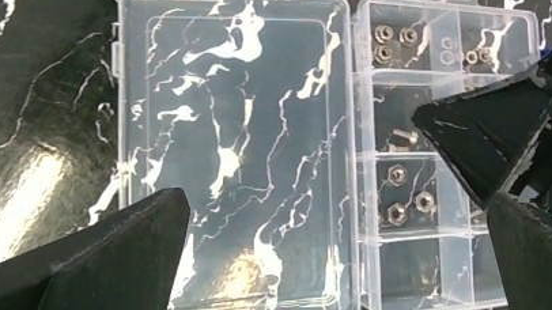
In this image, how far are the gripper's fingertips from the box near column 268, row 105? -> 19.8 centimetres
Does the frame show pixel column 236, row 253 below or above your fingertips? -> below
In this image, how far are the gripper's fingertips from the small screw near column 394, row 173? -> 21.6 centimetres
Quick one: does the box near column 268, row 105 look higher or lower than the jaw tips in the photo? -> higher
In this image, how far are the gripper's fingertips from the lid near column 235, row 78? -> 20.2 centimetres
